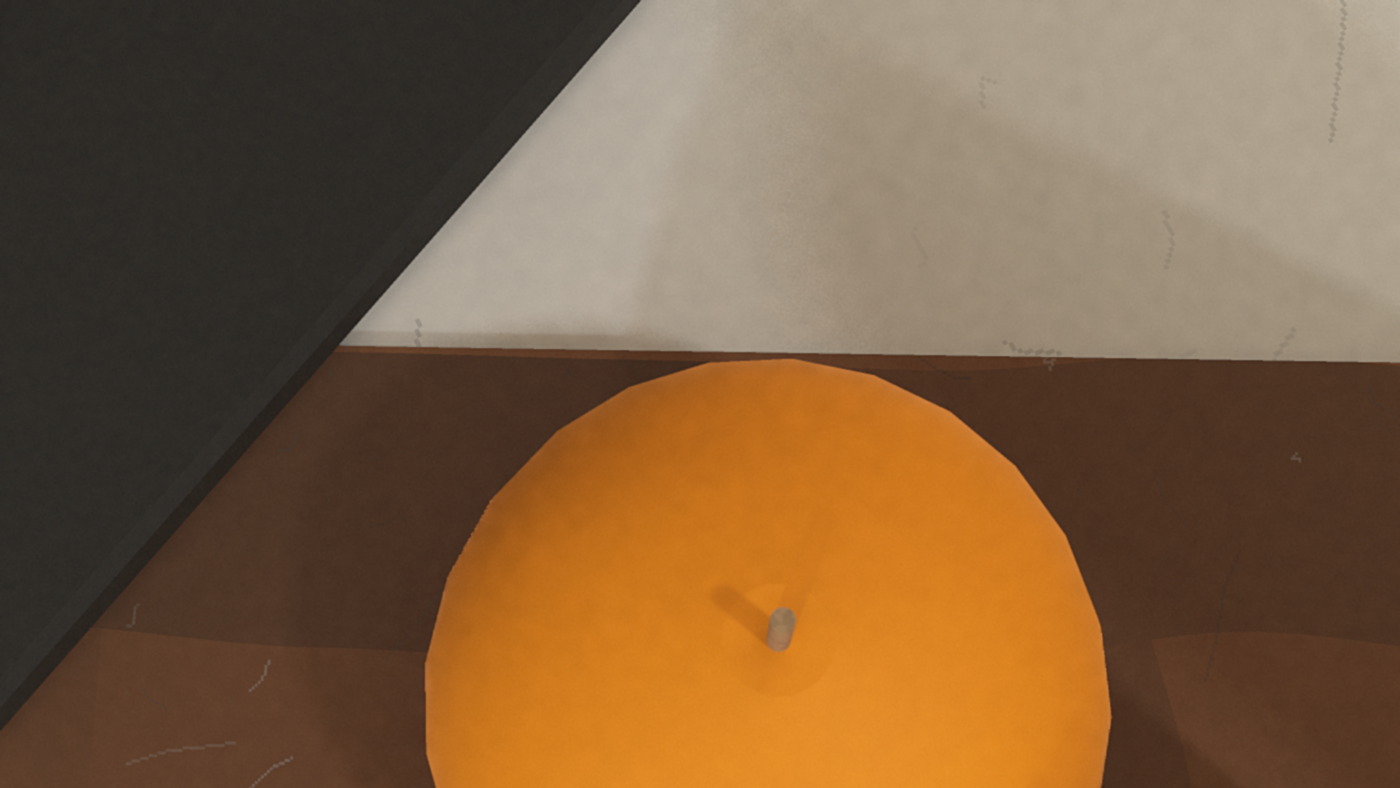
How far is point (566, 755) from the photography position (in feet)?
0.656

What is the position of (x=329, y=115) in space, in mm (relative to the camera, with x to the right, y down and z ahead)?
(-54, -40, 285)

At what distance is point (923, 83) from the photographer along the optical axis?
29.9 cm

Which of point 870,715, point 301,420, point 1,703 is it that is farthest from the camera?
point 301,420

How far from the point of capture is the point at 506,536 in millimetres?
215

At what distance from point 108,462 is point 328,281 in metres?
0.039

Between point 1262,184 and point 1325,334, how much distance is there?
0.082ft

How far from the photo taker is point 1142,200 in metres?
0.293

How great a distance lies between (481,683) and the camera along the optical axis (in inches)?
8.21

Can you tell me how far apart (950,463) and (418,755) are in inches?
3.71

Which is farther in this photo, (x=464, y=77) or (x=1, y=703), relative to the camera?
(x=464, y=77)

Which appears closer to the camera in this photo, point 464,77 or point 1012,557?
point 1012,557

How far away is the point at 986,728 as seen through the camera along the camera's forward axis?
0.200 metres

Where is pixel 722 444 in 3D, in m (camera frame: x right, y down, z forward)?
(0.002, 0.005, 0.209)

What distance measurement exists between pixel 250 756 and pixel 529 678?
0.079 m

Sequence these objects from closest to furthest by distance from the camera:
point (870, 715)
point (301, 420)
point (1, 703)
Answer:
1. point (870, 715)
2. point (1, 703)
3. point (301, 420)

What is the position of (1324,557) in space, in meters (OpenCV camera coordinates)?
(0.088, 0.023, 0.276)

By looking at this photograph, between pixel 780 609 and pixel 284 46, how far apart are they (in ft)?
0.463

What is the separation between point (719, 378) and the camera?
0.723 feet

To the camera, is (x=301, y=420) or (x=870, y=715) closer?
(x=870, y=715)

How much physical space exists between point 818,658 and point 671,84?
5.00 inches

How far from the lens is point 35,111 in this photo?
11.22 inches

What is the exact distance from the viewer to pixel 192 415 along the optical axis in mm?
271
